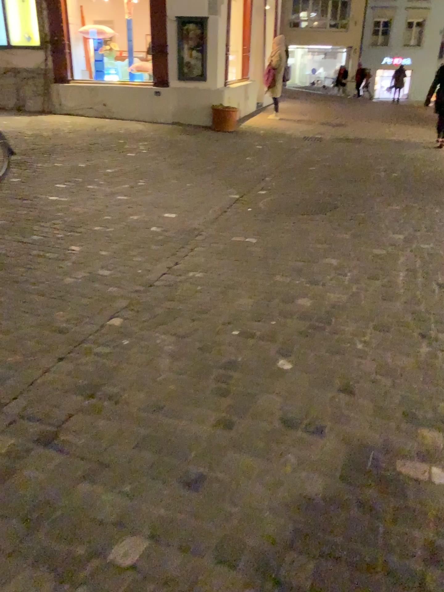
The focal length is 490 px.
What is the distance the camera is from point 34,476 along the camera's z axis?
1.61 meters

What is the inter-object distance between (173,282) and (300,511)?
1.80 meters

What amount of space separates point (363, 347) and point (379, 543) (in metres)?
1.11

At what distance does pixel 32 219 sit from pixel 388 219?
301cm

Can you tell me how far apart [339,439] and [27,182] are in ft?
13.9

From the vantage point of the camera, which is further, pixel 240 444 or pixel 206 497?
pixel 240 444

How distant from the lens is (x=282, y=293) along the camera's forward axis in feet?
9.57

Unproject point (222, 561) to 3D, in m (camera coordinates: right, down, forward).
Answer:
(0.00, 0.74, 1.33)

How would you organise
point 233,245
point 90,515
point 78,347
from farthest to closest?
point 233,245
point 78,347
point 90,515

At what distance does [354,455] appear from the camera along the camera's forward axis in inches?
67.0

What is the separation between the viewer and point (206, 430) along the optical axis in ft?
5.94

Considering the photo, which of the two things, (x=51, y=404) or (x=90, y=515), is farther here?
(x=51, y=404)

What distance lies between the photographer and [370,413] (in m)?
1.91

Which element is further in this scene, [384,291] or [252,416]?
[384,291]

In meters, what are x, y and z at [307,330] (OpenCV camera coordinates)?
(0.44, 0.21, 2.52)

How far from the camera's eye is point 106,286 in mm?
2934

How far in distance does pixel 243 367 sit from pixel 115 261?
146 cm

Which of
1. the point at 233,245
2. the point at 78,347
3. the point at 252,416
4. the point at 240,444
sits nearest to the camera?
the point at 240,444

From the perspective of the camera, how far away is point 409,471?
1630 mm

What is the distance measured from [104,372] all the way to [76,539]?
841 mm

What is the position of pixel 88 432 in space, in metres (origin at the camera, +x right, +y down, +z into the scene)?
(-0.49, 0.52, 1.80)

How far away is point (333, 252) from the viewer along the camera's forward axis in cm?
358

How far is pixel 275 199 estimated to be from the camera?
4.94 m
